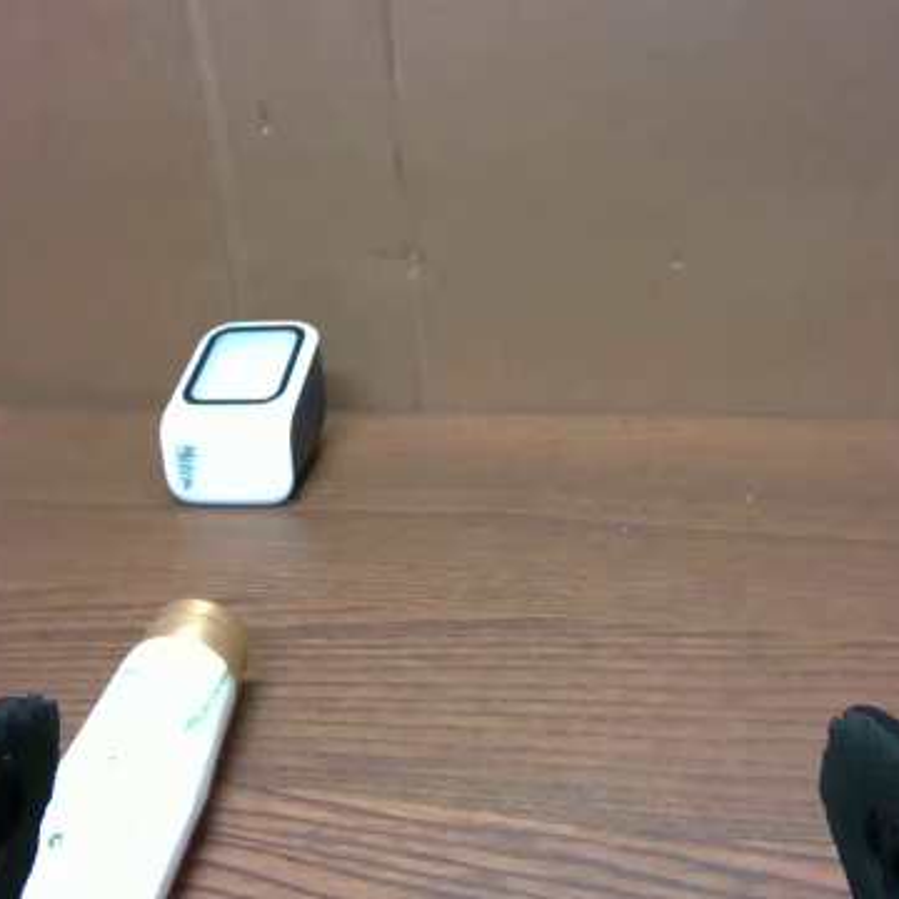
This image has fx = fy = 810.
**Question:** Could you estimate how far the white tube at [133, 777] is from the fingertips of the gripper?
Options: 239 mm | 1350 mm | 426 mm | 758 mm
**Answer:** 239 mm

